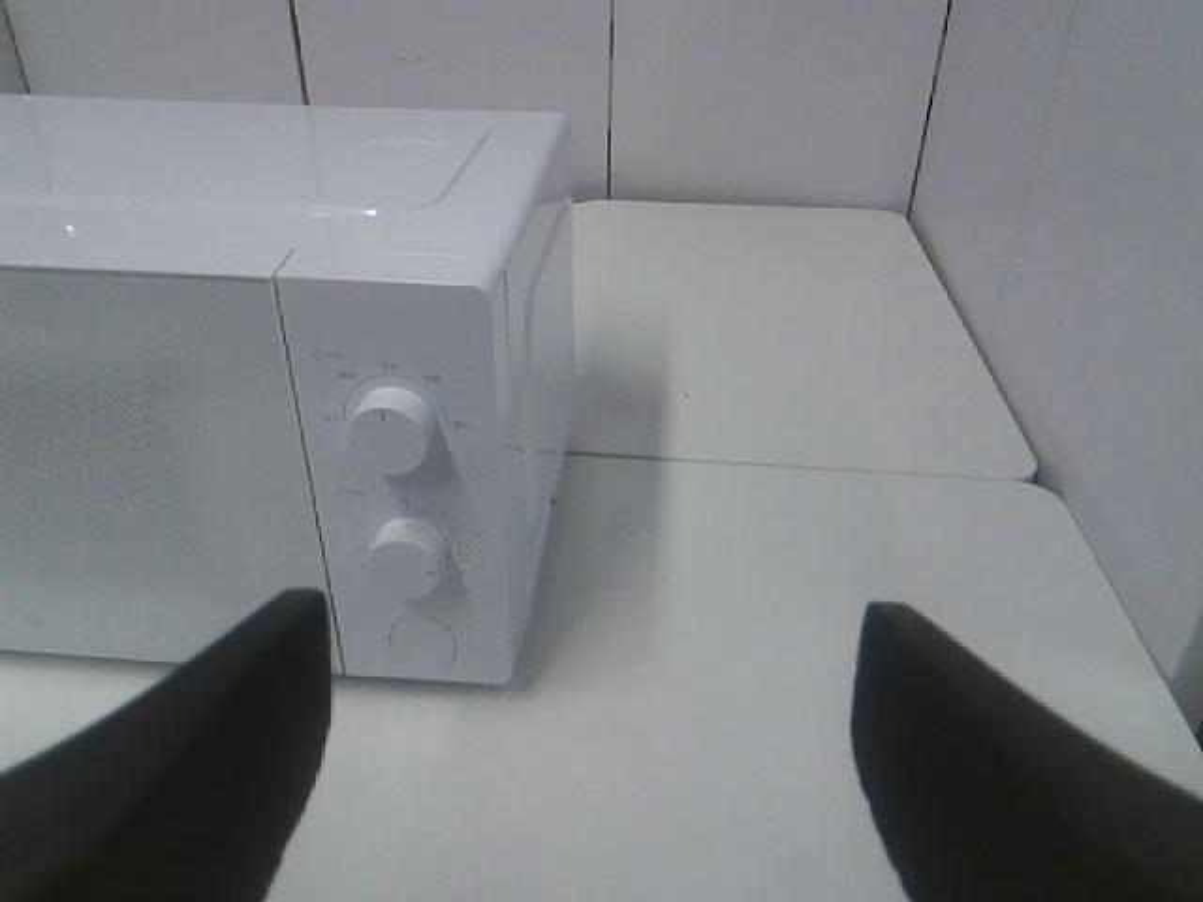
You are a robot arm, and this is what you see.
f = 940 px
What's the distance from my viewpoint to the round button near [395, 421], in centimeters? 41.1 centimeters
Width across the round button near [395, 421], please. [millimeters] 35 millimeters
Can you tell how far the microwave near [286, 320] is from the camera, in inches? 16.0 inches
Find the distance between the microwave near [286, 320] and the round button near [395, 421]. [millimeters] 63 millimeters
